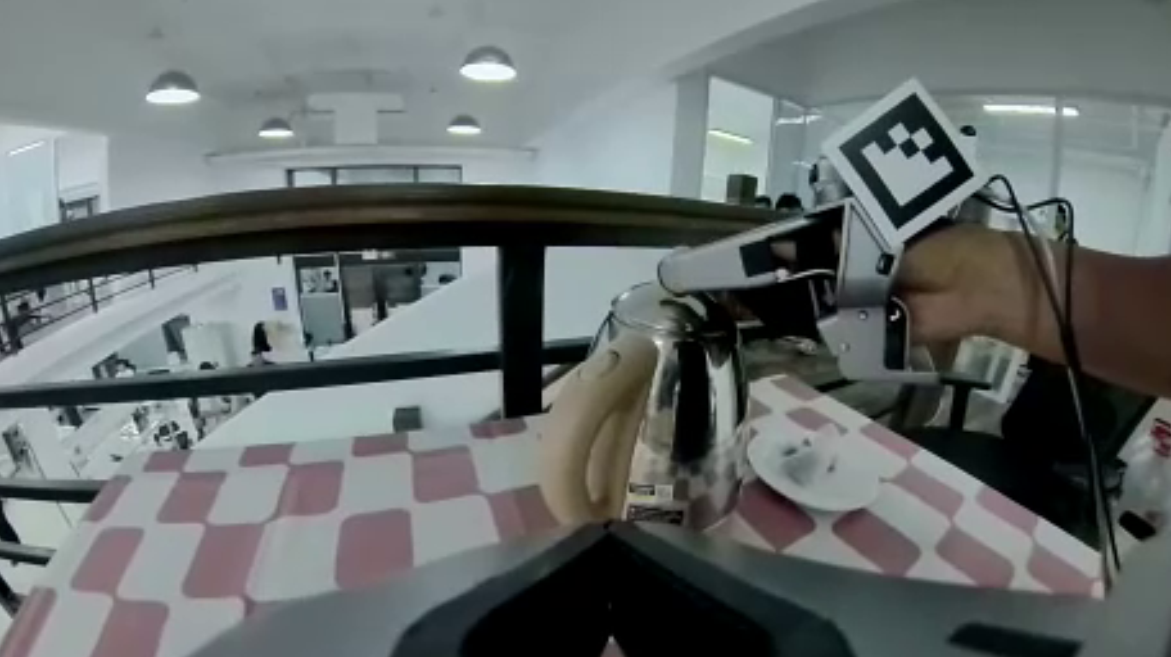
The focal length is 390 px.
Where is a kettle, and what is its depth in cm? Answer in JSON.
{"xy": [645, 427], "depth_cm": 25.7}
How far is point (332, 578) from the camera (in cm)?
23.5
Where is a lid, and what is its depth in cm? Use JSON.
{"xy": [650, 309], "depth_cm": 26.7}
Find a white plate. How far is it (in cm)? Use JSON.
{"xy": [851, 483], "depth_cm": 36.7}
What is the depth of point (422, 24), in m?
3.46
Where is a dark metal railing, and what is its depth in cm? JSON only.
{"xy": [558, 221], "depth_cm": 49.9}
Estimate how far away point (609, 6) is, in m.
2.97
